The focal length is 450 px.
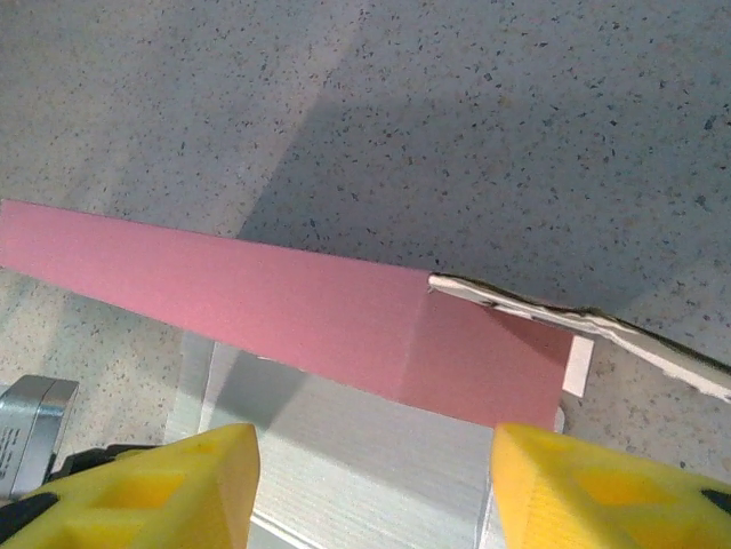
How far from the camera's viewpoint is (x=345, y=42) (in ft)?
0.879

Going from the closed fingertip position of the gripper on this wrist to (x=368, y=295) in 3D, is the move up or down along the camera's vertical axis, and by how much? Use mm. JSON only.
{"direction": "up", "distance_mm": 30}

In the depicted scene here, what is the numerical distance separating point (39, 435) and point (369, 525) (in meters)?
0.160

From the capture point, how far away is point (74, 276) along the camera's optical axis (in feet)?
0.553

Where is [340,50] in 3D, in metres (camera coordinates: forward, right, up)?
(0.269, -0.016, 0.138)

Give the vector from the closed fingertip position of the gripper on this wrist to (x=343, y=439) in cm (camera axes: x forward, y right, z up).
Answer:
(15.3, -1.5, -5.4)

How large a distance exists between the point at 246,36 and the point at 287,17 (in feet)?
0.118

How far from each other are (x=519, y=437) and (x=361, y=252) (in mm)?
179

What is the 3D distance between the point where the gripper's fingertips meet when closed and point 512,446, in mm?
28

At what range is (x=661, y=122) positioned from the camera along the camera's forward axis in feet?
0.617

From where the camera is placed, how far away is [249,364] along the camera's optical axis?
0.923 ft

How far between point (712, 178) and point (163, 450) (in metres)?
0.213

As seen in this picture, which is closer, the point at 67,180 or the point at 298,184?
the point at 298,184

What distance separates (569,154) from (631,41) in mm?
54

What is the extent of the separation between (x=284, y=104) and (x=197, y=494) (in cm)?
26.6

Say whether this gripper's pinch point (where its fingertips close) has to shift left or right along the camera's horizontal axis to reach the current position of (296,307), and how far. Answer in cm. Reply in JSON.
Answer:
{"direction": "left", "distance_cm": 2.1}

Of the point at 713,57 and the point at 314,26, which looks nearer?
the point at 713,57

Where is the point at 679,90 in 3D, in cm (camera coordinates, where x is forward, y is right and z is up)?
(18.6, 13.1, 7.9)

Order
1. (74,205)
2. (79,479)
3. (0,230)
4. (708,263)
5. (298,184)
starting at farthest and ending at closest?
1. (74,205)
2. (298,184)
3. (0,230)
4. (708,263)
5. (79,479)

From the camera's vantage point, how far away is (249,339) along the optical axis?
128 mm

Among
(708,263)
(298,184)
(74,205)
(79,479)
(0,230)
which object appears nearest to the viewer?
(79,479)

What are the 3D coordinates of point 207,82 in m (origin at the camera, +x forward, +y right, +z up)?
(0.322, -0.116, 0.142)

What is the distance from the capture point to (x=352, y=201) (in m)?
0.257

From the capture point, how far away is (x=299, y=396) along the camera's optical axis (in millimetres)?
262

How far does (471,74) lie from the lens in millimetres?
230

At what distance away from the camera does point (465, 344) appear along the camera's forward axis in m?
0.108

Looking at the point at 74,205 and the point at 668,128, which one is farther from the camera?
the point at 74,205
